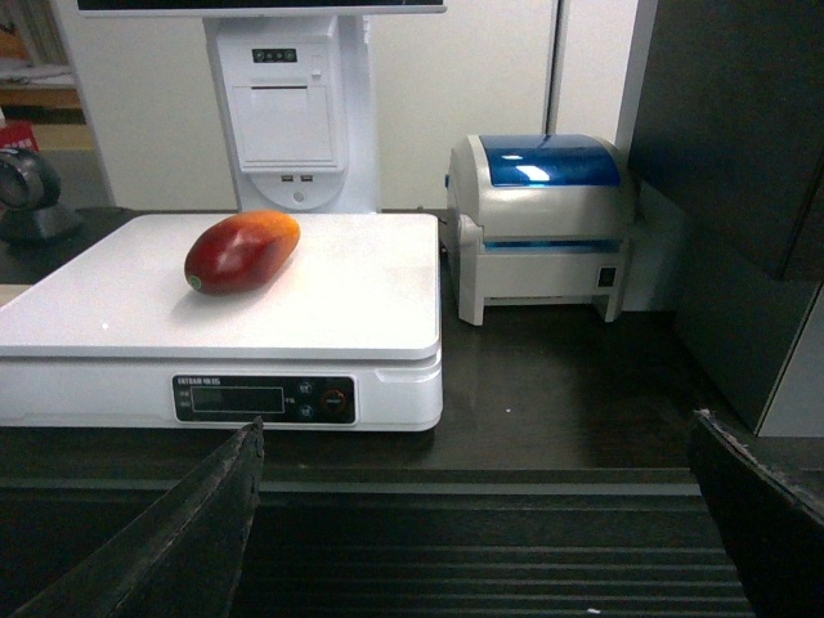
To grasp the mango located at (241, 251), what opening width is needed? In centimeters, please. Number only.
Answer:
8.3
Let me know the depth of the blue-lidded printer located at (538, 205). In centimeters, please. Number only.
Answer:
48.9
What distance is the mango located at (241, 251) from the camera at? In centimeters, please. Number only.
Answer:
40.1
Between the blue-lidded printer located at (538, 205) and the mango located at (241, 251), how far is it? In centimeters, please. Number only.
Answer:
26.9
